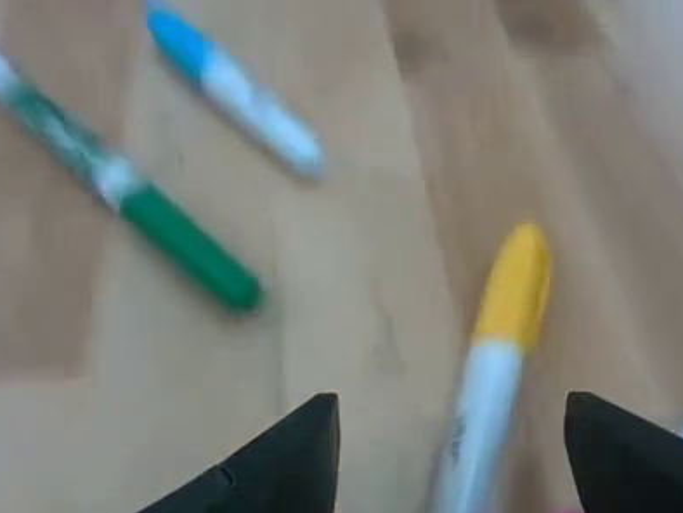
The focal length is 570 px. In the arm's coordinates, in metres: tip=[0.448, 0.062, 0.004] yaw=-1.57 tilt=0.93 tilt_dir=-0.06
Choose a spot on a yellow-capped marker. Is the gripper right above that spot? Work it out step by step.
Yellow-capped marker: pixel (481, 402)
Where the gripper would land: (443, 437)
Offset right in the image ≈ 0.008 m
Offset up in the image ≈ 0.007 m
Image right, in the arm's axes = (cos(yaw), sin(yaw)) = (cos(-1.57), sin(-1.57)) = (0.001, -1.000)
Image up, in the arm's axes = (-sin(yaw), cos(yaw)) = (1.000, 0.001)
Move = offset right × image right + offset up × image up = 0.008 × (0.001, -1.000) + 0.007 × (1.000, 0.001) = (0.007, -0.008) m
New position = tip + move = (0.448, 0.062) + (0.007, -0.008) = (0.455, 0.054) m
Distance to move = √(0.007² + (-0.008)²) = 0.011 m
Lined up (within 0.02 m)? 0.011 < 0.02, so yes
